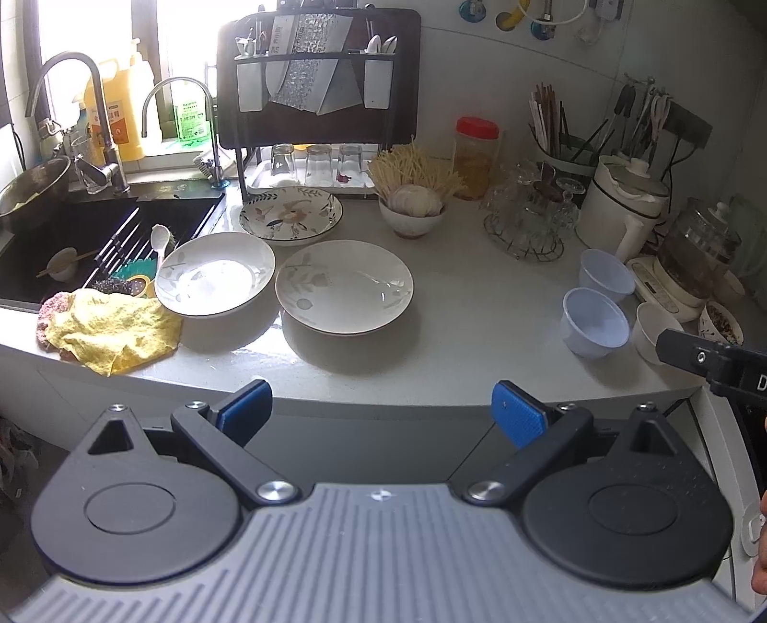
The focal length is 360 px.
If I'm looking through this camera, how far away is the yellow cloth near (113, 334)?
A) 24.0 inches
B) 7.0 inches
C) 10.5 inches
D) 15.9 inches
D)
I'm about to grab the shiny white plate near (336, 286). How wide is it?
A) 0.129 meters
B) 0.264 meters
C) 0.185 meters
C)
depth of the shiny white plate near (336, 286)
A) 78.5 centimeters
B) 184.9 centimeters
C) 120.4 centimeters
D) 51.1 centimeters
D)
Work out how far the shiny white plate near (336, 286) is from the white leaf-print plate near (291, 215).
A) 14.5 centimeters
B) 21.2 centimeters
B)
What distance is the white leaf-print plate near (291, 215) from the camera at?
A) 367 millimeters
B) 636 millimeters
B)
